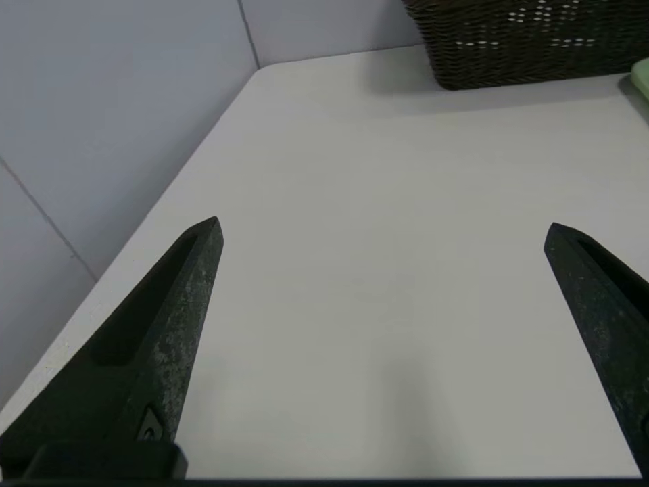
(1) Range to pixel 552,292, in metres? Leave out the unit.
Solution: 0.231
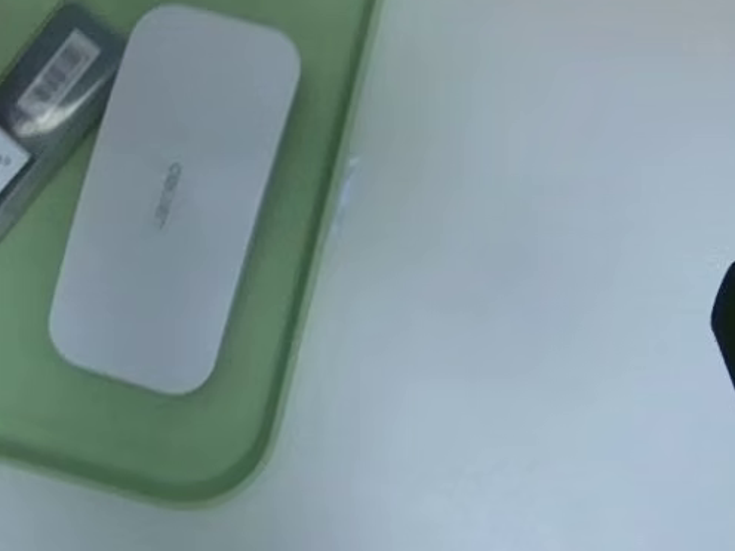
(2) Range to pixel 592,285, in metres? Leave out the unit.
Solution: 0.356
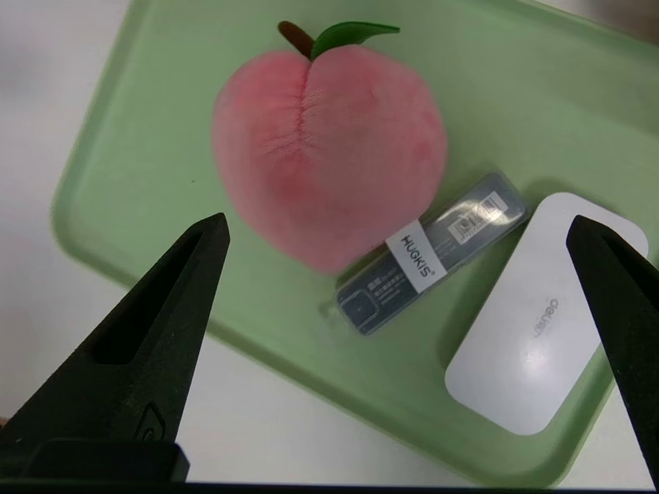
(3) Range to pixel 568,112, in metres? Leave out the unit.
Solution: 0.253
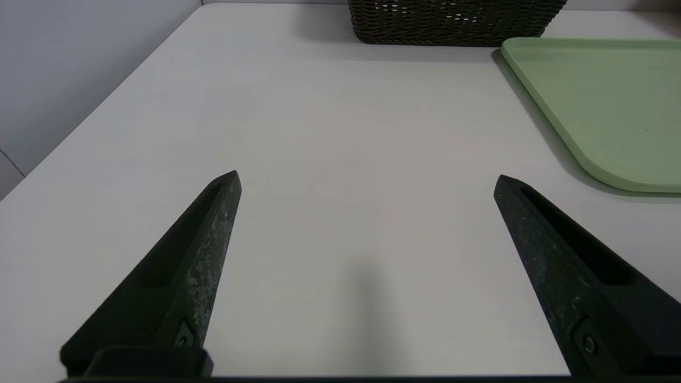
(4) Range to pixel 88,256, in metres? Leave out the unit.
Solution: 0.206
